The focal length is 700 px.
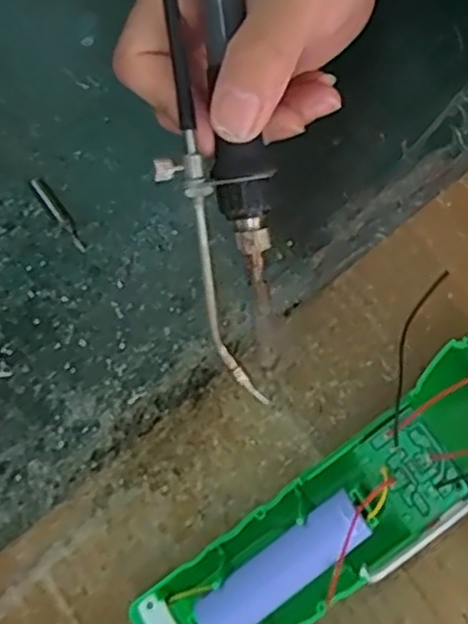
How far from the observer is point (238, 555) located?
0.27 m

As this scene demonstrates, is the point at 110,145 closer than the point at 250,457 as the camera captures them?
No

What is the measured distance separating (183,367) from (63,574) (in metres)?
0.09

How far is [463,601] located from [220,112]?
196mm

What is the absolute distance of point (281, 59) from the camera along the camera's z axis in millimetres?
214

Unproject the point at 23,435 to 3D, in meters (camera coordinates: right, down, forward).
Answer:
(-0.082, 0.046, 0.310)

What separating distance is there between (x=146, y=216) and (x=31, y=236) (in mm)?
50

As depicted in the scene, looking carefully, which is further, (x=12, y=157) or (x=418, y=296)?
(x=12, y=157)

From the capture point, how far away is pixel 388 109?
0.970 ft

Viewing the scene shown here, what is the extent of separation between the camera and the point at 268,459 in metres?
0.29

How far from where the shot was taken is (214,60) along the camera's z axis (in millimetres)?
228

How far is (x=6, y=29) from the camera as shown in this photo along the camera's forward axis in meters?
0.33

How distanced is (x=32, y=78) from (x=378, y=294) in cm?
18.7

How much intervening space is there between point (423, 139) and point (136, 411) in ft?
0.54

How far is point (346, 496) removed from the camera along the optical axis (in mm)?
254

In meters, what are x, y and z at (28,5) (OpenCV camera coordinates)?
(-0.097, -0.147, 0.331)

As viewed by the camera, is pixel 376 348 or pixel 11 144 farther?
pixel 11 144

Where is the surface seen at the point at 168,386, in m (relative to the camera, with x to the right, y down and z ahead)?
(-0.025, 0.028, 0.302)

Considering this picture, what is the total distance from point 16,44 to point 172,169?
15.1 centimetres

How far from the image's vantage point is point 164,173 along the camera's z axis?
0.743 feet

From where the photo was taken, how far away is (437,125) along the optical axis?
0.29 metres
